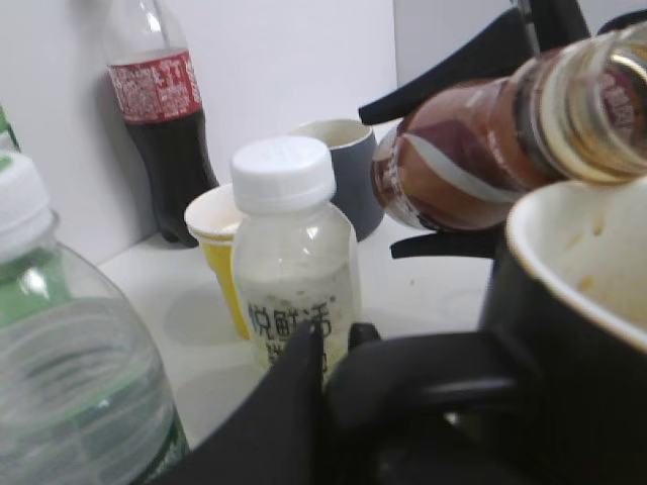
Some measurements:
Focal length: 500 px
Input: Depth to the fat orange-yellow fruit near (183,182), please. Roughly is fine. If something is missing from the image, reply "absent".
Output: absent
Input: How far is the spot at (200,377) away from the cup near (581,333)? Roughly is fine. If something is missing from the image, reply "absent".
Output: Best guess: 259 millimetres.
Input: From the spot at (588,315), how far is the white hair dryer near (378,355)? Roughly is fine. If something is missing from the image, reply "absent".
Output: absent
